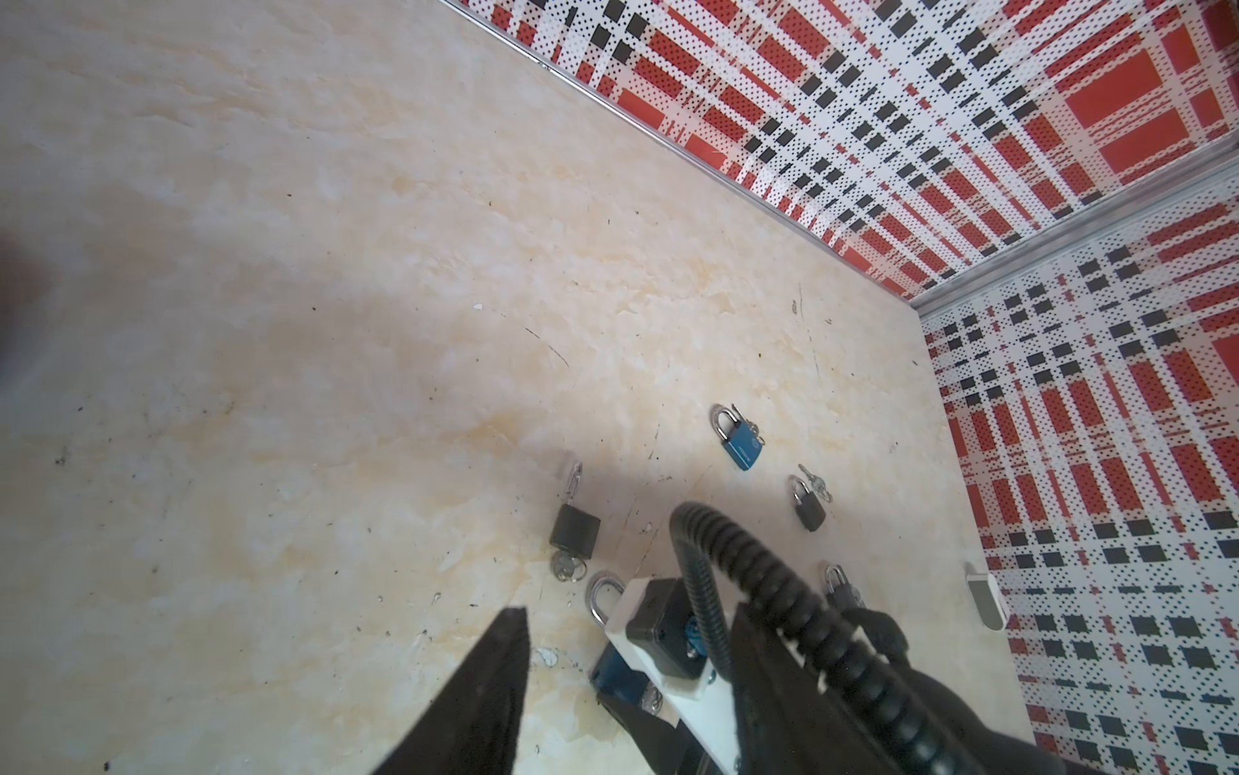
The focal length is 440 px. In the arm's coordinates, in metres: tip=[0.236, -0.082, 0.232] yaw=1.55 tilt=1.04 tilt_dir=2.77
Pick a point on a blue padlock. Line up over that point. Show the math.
Blue padlock: pixel (742, 440)
Where the gripper would land: (439, 630)
Gap right in the picture ≈ 0.263 m
Gap up in the picture ≈ 0.159 m
Picture right, in the arm's axes = (cos(yaw), sin(yaw)) = (cos(1.55), sin(1.55)) = (0.021, 1.000)
Picture up, in the arm's axes = (-sin(yaw), cos(yaw)) = (-1.000, 0.021)
Move = gap right × picture right + gap up × picture up = 0.263 × (0.021, 1.000) + 0.159 × (-1.000, 0.021) = (-0.153, 0.266) m
Goal = tip + move = (0.236, -0.082) + (-0.153, 0.266) = (0.083, 0.184) m
Distance to move = √((-0.153)² + 0.266²) = 0.307 m
Lined up to begin with (within 0.02 m)? 0.307 ≥ 0.02, so no
